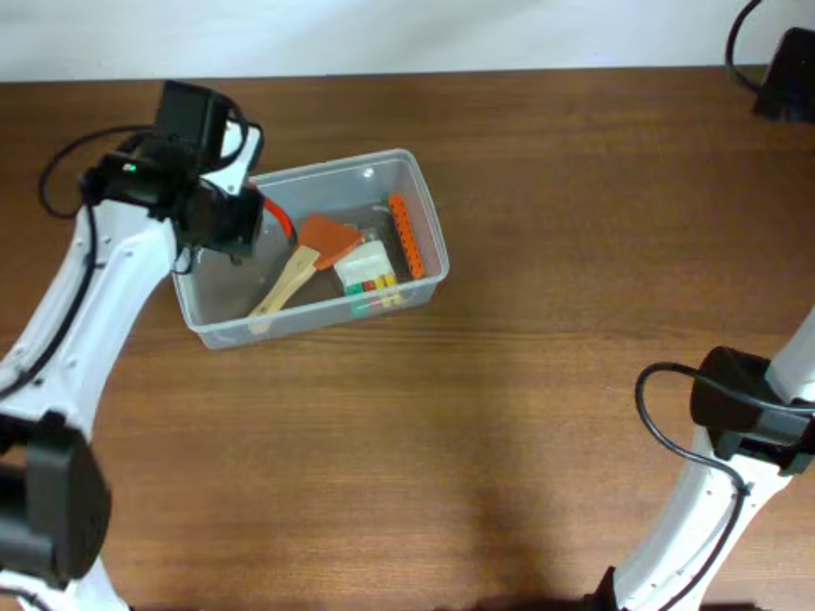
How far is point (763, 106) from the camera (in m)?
0.62
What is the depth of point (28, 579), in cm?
51.3
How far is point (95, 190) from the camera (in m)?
0.56
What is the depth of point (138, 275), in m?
0.54
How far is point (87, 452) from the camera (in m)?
0.46
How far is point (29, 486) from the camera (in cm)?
44.4
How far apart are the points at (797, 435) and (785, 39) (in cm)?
31.7
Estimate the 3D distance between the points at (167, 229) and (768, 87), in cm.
48.3
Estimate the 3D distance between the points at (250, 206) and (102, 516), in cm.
34.1
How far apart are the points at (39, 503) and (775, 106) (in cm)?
61.7
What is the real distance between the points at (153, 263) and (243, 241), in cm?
20.1
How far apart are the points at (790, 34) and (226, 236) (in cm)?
50.2
